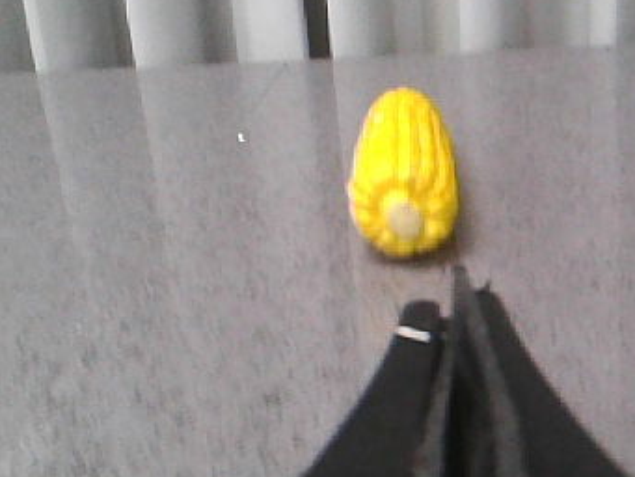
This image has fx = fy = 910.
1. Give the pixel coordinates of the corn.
[405, 168]
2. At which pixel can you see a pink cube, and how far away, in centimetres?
This photo doesn't show any pink cube.
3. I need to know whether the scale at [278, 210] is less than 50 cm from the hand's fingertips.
There isn't a scale in this view.
